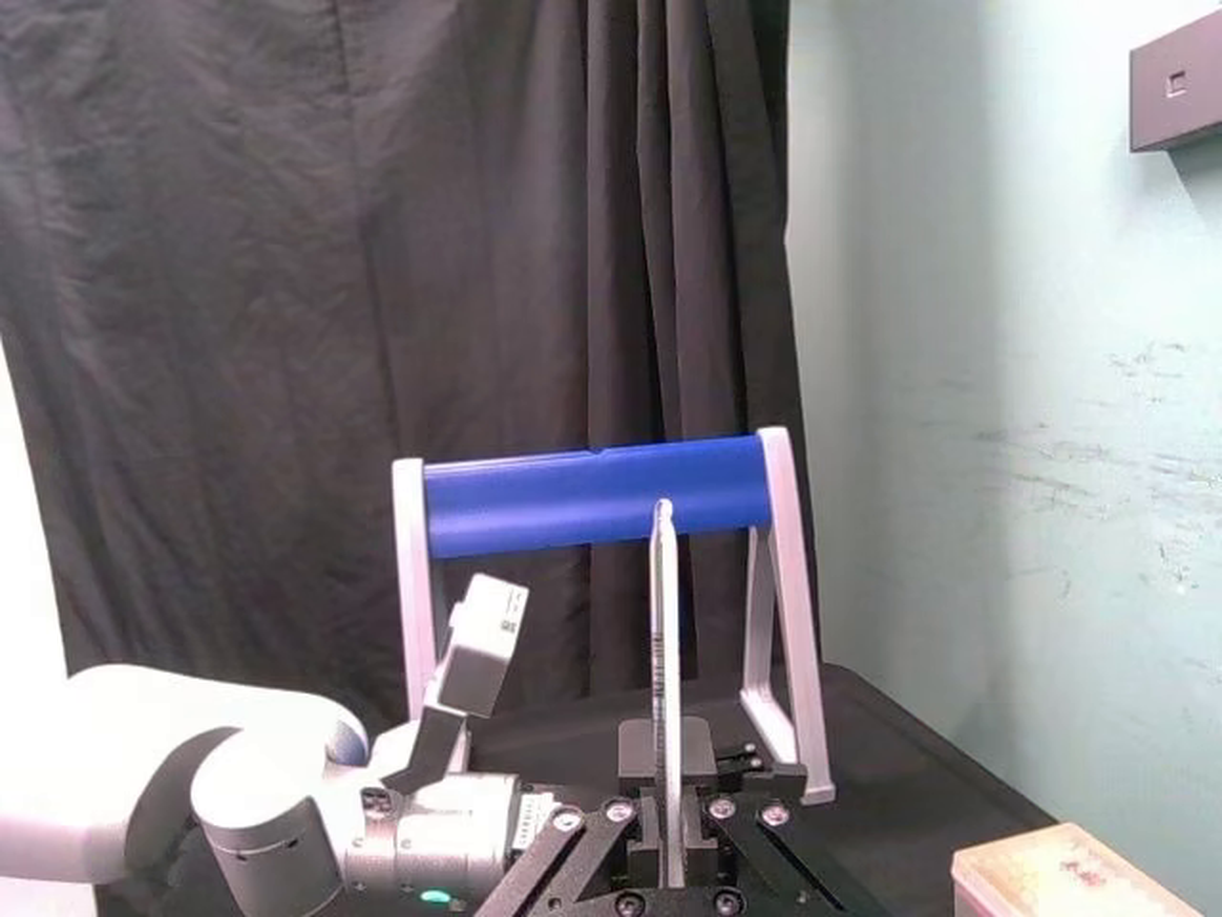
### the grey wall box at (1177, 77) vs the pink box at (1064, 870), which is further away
the grey wall box

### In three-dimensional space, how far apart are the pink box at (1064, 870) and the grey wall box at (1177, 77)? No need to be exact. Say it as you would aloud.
sixty-two centimetres

